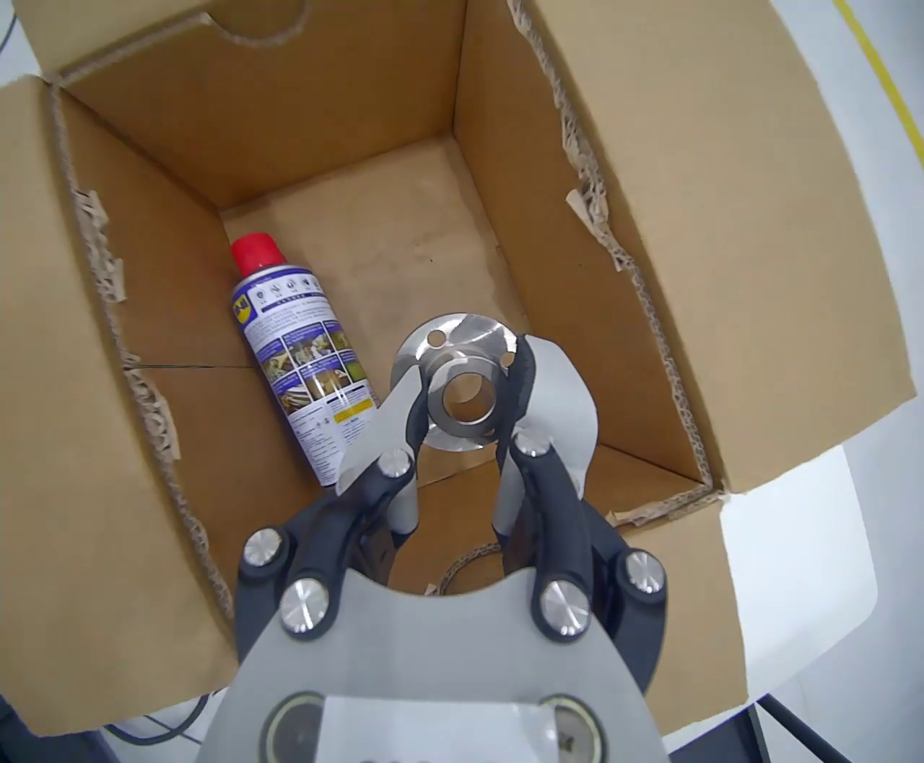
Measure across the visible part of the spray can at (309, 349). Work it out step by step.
Physical size ≈ 6.1 cm
Opposite edges: (263, 373), (344, 332)
Size in pixels = sqrt((344 - 263)^2 + (373 - 332)^2) = 91 px
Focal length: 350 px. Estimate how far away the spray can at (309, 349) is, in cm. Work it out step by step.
Distance from the camera = focal length * physical size / size in pixels = 350 * 6.1 / 91 = 23.5 cm
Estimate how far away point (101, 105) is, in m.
0.163
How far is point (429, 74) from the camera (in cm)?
22.9
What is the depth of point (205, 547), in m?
0.147
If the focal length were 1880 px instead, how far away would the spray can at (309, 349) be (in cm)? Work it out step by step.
Distance from the camera = focal length * physical size / size in pixels = 1880 * 6.1 / 91 = 126.0 cm
